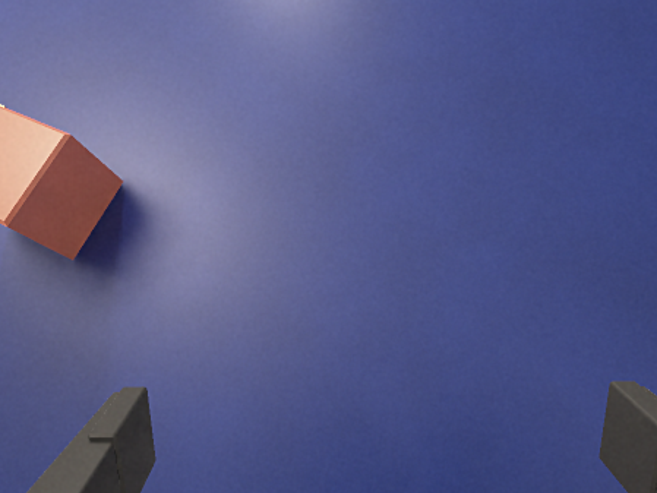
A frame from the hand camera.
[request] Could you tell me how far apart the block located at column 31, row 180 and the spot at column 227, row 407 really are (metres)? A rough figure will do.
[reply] 0.12 metres
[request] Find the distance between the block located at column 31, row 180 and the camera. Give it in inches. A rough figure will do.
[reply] 7 inches
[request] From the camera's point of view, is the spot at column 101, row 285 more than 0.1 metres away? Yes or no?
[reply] yes
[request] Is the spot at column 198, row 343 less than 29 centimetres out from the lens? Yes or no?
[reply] yes
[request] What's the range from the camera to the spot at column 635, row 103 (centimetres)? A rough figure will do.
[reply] 21 centimetres
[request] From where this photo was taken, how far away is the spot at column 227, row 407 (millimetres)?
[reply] 190 millimetres
